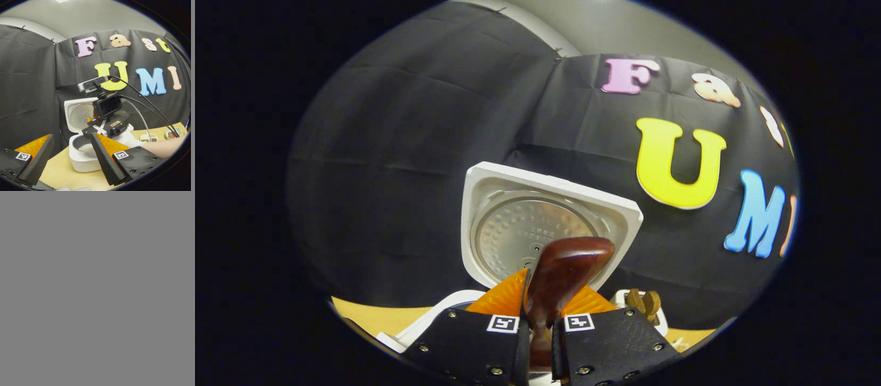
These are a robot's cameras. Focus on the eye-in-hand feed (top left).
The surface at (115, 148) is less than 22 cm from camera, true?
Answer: Yes.
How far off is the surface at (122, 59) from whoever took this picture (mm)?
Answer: 892 mm.
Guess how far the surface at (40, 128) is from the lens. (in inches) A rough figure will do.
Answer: 27 in.
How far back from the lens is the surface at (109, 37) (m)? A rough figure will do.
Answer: 0.90 m.
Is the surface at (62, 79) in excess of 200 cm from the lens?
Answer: No.
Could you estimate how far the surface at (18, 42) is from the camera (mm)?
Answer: 425 mm.
